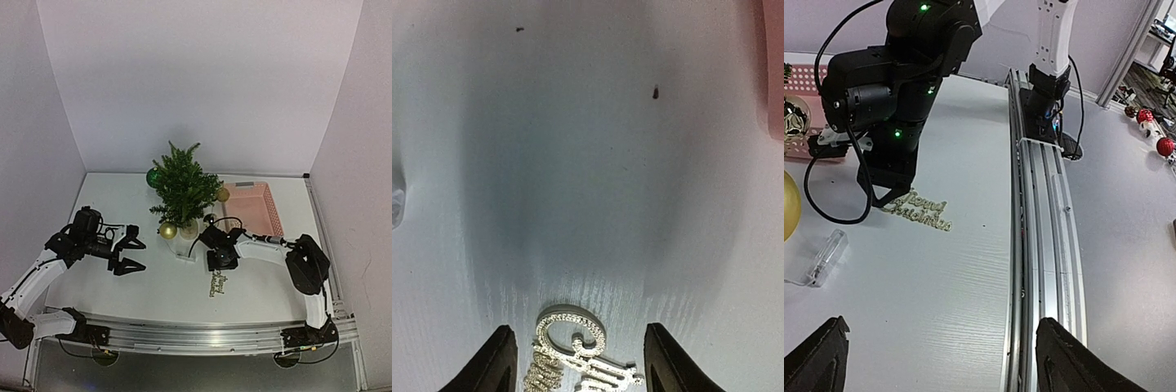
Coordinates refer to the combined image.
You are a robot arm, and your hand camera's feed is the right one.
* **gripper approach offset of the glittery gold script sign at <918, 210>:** 31.1 cm
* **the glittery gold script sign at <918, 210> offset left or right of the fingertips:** 3.8 cm to the left
